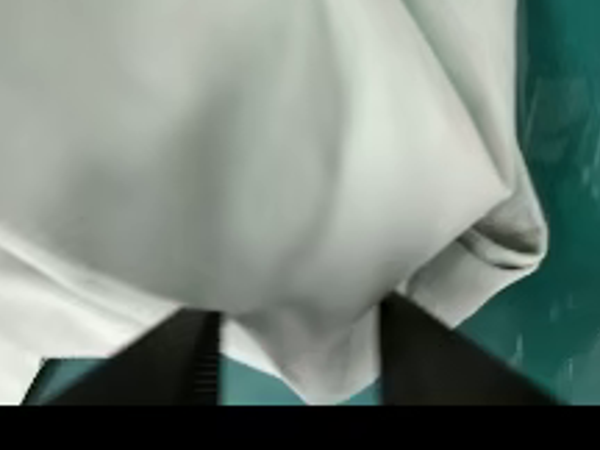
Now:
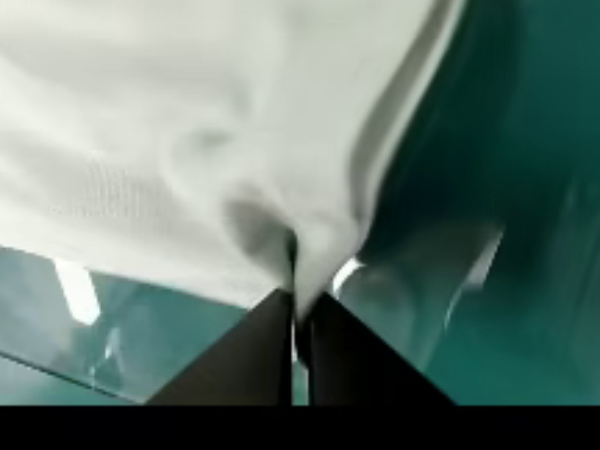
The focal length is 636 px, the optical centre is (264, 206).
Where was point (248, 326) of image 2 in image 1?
on the gripper
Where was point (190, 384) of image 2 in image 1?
on the gripper
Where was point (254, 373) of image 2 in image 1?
on the gripper
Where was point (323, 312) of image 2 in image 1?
on the gripper
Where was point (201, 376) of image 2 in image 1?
on the gripper
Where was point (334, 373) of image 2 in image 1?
on the gripper
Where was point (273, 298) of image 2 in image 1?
on the gripper
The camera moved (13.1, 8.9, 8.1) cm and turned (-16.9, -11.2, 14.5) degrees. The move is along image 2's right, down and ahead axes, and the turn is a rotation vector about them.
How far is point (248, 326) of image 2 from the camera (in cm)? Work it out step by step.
In image 1: it moves with the camera, so can't triangulate
Estimated depth ≈ 13.7 cm
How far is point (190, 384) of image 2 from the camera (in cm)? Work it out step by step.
In image 1: it moves with the camera, so can't triangulate
Estimated depth ≈ 11.0 cm
